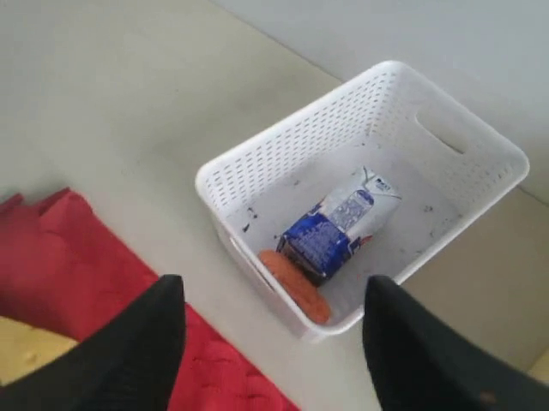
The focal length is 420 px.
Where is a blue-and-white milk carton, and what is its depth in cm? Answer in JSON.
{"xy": [334, 232], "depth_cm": 31.8}
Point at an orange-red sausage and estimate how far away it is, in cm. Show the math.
Location: (294, 287)
Opposite edges: (266, 250), (327, 320)
Apparent size = sqrt((327 - 266)**2 + (320 - 250)**2) = 93 px
True size ~ 7.2 cm
Distance = focal length * true size / apparent size = 420 * 7.2 / 93 = 32.5 cm
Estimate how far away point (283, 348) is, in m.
0.323
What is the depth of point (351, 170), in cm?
40.4
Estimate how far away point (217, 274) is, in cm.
35.1
